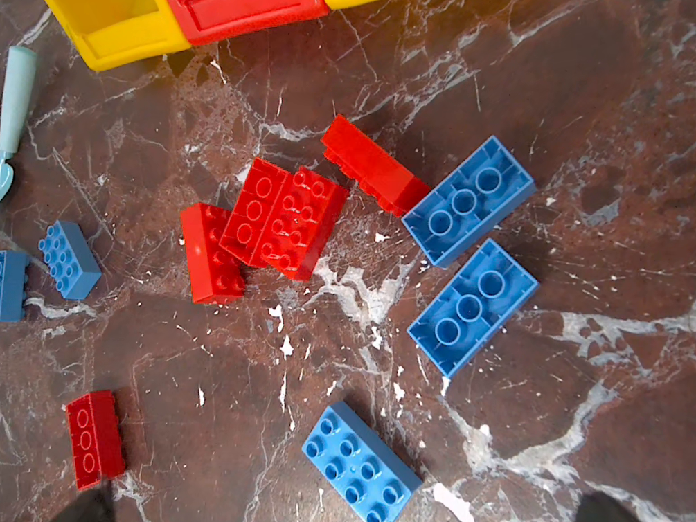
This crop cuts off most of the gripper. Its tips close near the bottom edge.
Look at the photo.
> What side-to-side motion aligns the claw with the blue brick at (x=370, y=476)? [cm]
From here, 1.7 cm right.
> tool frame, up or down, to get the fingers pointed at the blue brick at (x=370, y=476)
You'd move down.
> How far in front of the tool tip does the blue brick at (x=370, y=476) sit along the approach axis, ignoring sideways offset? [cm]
Still 11.4 cm.
